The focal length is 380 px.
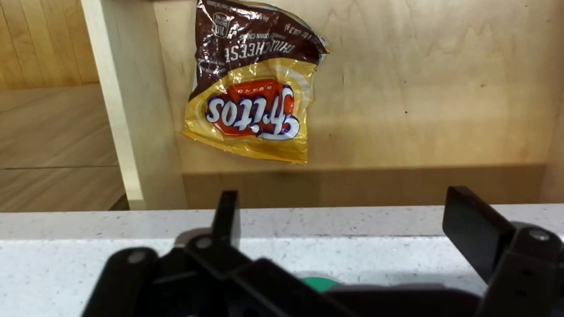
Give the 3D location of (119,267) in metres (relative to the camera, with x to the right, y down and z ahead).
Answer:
(-0.044, 0.029, 0.101)

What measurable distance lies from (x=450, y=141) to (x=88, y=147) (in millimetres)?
438

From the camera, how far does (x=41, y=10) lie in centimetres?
100.1

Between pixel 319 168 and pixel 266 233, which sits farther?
pixel 319 168

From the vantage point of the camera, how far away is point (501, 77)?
0.316m

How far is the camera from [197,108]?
0.332 meters

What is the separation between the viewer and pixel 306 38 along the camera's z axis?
0.297m

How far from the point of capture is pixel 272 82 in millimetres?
311

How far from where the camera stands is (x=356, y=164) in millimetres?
354

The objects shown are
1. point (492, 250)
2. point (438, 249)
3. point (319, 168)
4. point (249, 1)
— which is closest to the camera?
point (492, 250)

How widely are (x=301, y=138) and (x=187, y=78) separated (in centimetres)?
11.4

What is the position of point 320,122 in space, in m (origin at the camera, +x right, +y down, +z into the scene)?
(0.034, -0.032, 0.343)

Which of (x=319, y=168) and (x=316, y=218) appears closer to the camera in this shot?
(x=316, y=218)

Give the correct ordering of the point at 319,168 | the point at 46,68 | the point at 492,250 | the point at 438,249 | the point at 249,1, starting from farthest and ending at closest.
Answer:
the point at 46,68 → the point at 319,168 → the point at 249,1 → the point at 438,249 → the point at 492,250

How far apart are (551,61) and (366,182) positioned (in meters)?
0.172

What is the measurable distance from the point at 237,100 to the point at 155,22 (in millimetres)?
94

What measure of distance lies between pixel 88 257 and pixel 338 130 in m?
0.221

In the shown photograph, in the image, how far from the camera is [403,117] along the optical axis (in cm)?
33.5

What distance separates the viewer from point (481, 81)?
1.046 feet

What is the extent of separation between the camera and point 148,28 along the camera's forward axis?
305 mm

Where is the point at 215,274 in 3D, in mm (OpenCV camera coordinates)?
(-17, 30, 98)

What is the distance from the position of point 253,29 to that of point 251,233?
0.541ft

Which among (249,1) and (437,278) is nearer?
(437,278)
